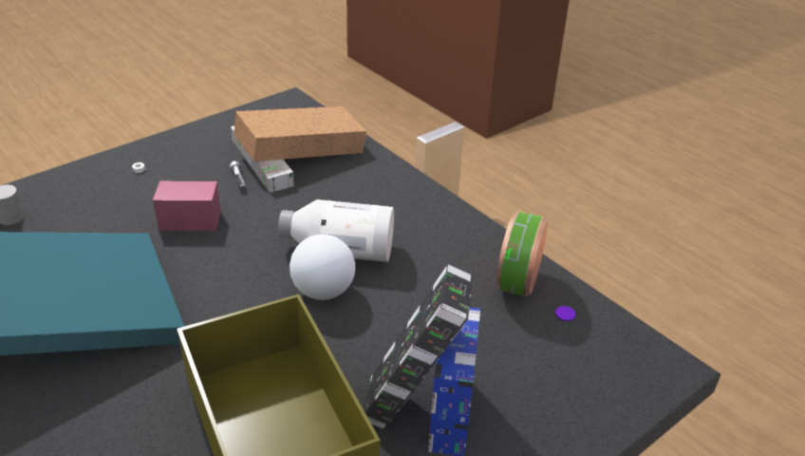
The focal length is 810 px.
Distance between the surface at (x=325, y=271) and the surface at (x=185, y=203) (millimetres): 209
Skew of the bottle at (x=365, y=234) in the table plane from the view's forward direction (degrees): 84
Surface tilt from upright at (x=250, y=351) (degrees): 0
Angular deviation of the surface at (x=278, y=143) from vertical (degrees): 0
